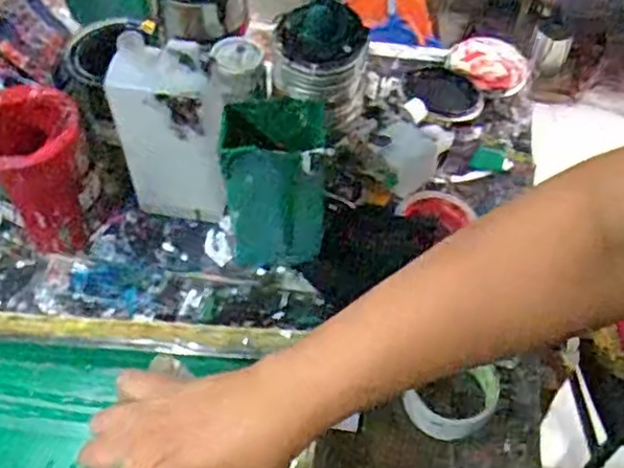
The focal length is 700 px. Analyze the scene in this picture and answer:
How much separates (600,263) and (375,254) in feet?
1.245

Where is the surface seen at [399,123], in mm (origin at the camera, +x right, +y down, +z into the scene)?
(98, -124, 789)

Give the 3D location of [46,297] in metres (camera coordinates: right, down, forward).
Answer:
(-0.286, 0.069, 0.746)

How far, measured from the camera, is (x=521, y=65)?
0.945 meters

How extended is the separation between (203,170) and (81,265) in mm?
180

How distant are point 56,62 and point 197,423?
19.43 inches

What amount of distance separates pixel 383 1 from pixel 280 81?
5.679 ft

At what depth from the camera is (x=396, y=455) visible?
0.652 meters

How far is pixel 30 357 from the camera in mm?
656

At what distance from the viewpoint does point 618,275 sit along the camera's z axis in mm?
382

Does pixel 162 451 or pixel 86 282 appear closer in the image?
pixel 162 451

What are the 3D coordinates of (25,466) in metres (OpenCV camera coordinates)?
(-0.249, 0.202, 0.603)

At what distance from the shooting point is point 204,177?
2.360 ft

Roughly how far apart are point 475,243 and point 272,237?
1.094 feet

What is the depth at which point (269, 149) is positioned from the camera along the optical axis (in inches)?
24.68

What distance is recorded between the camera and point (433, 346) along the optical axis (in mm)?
401

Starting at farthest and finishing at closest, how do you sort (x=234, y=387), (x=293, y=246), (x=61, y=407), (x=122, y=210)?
(x=122, y=210), (x=293, y=246), (x=61, y=407), (x=234, y=387)

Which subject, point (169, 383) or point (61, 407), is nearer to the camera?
point (169, 383)

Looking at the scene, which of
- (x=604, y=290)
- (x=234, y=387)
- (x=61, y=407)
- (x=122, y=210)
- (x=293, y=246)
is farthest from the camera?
(x=122, y=210)

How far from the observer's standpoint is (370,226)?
2.436 ft

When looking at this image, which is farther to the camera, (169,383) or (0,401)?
(0,401)

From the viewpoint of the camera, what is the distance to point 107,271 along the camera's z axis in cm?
75.6

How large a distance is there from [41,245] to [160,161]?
0.180m
